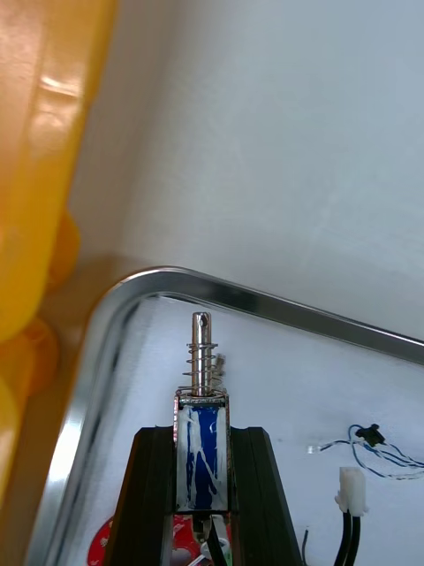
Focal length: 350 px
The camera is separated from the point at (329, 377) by 8 inches.
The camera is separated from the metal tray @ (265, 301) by 6 inches.
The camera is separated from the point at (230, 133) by 7 inches.
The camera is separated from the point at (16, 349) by 6 inches.
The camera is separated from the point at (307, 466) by 8 inches.
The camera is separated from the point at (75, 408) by 7 inches.
